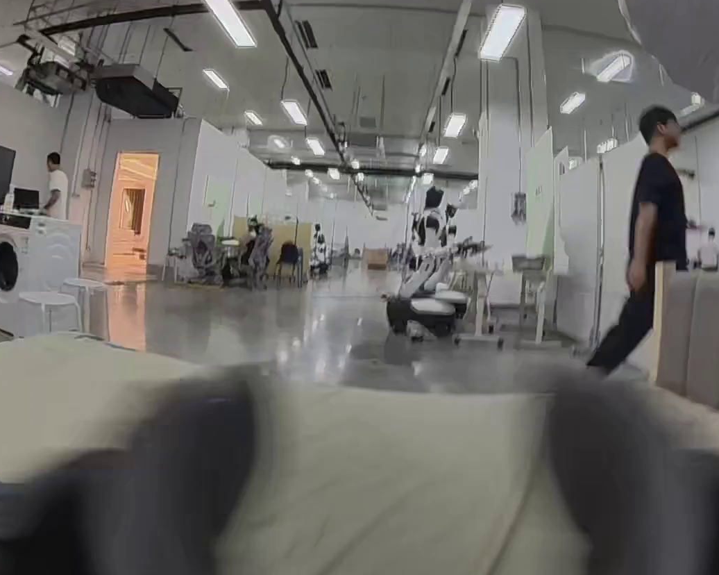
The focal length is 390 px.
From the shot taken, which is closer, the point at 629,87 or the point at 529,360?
the point at 529,360

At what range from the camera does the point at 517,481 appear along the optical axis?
0.598 metres

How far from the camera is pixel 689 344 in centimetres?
83.3

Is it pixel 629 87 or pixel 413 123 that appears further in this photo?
pixel 413 123

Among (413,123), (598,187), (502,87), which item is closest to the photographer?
(598,187)

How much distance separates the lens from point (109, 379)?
34.31 inches

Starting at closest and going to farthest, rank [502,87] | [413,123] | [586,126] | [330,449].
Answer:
[330,449], [502,87], [586,126], [413,123]

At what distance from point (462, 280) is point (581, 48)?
537.0 cm

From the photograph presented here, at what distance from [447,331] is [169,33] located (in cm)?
731.7

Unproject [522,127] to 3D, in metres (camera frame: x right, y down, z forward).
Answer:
(2.689, -2.567, 5.720)

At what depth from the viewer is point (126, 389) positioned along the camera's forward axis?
84.2 cm

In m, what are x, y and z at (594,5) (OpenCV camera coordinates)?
(3.927, -4.573, 4.587)

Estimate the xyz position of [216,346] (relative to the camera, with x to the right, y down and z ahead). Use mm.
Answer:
(-1182, 524, 3185)

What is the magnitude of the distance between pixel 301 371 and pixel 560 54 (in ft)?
23.432

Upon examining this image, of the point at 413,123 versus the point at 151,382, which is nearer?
the point at 151,382

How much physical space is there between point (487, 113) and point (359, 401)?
6.220 meters

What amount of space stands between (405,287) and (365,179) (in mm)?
4485

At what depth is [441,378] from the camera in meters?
2.741

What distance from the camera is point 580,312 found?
3.488m

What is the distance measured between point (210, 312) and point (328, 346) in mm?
1777

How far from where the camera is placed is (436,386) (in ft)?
8.501

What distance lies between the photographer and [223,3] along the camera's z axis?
346.7 cm

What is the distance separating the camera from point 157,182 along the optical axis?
6.726 meters
